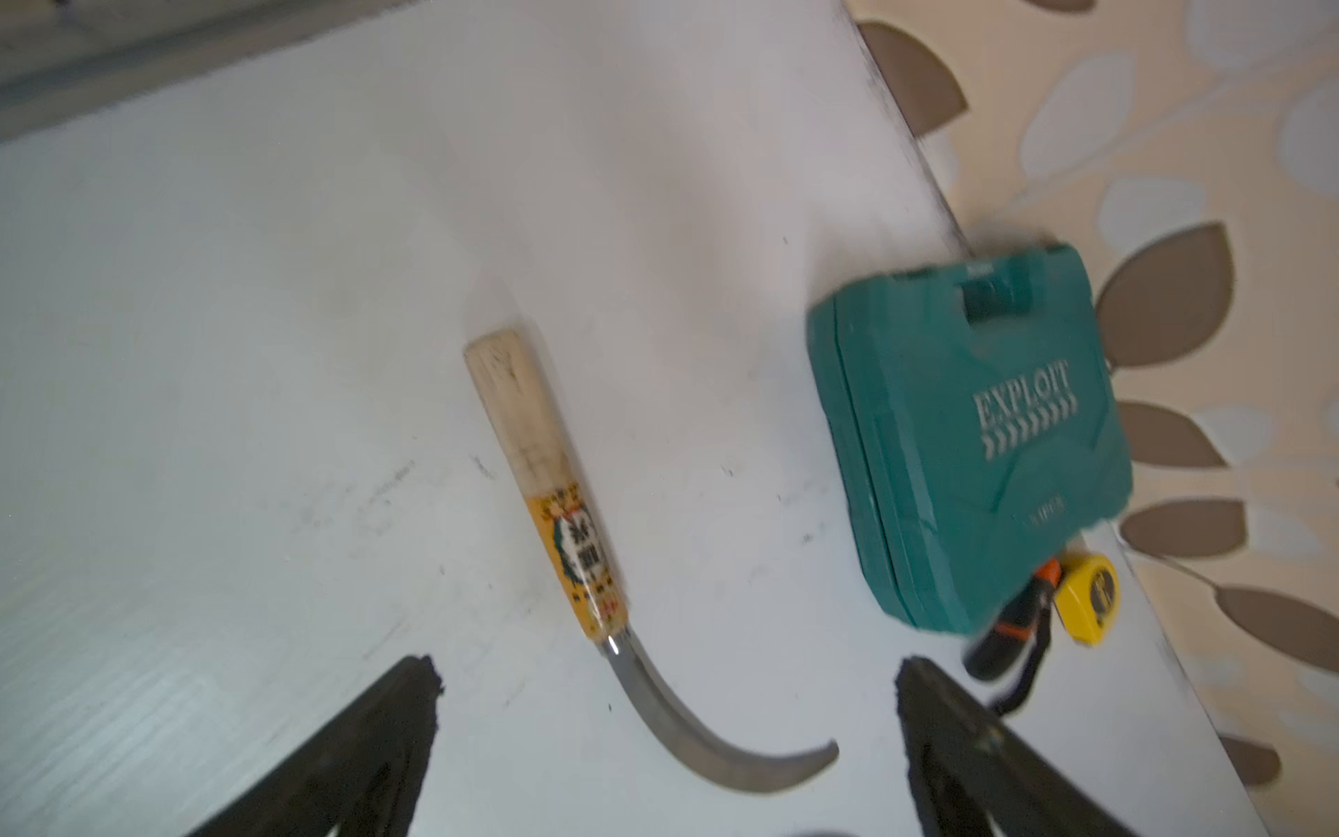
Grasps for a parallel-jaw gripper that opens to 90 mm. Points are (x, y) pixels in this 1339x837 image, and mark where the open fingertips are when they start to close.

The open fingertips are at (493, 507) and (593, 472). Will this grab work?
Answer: Yes

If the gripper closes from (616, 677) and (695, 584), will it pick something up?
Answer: No

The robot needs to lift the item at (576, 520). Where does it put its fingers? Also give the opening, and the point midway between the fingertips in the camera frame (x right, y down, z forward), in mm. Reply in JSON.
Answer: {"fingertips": [[494, 506], [590, 465]], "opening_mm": 44, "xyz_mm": [-54, 28, 206]}

